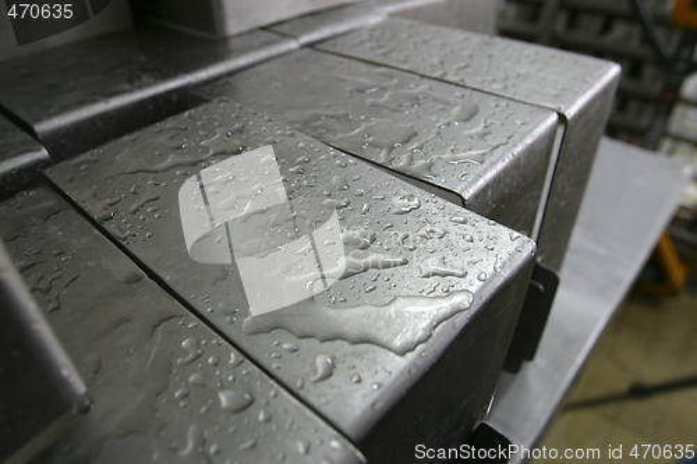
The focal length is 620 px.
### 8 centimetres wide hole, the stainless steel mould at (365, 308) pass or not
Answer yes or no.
no

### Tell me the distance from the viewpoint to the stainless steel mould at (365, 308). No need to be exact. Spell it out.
thirty-five centimetres

